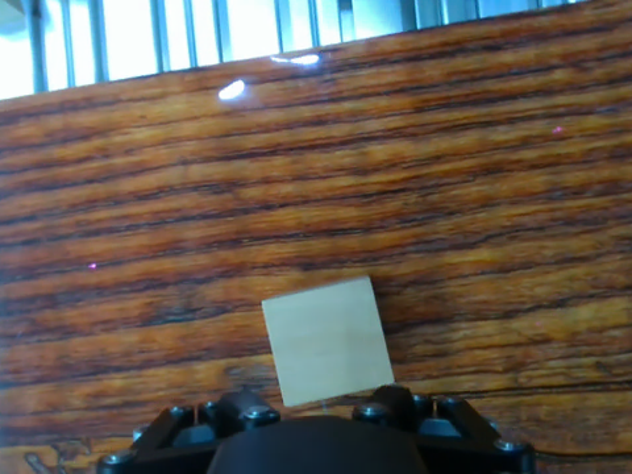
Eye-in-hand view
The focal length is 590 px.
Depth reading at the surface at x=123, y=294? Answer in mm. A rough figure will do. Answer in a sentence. The camera is separated from the surface at x=123, y=294 by 380 mm.
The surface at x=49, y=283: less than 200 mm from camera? Nope.
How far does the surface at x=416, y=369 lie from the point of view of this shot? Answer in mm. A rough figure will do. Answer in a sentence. The camera sees the surface at x=416, y=369 at a depth of 370 mm.
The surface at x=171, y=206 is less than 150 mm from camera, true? Nope.
